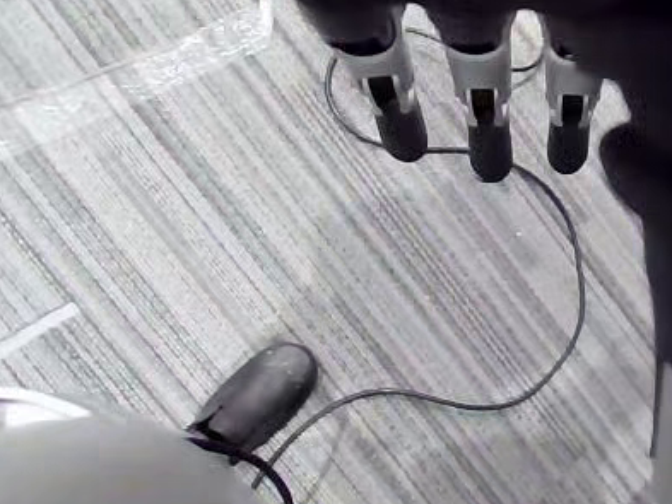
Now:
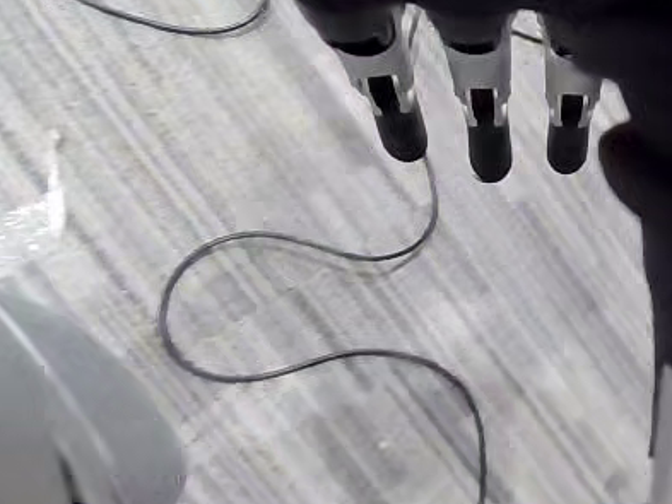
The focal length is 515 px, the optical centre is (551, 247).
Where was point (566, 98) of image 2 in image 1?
on the gripper
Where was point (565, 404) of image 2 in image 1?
hidden
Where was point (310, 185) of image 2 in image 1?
hidden
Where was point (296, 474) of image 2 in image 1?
[444, 251]
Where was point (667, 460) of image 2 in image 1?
on the gripper
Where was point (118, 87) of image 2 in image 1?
out of view
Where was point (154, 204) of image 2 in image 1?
hidden
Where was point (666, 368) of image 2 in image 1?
on the gripper
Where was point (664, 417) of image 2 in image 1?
on the gripper
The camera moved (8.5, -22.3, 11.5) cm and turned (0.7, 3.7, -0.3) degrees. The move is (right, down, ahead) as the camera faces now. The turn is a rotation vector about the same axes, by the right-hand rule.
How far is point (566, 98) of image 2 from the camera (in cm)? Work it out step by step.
Match in image 1: it moves with the camera, so can't triangulate
Depth ~ 14.3 cm
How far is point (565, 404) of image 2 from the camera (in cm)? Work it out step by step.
Match in image 1: hidden, so can't triangulate
Depth ~ 69.8 cm
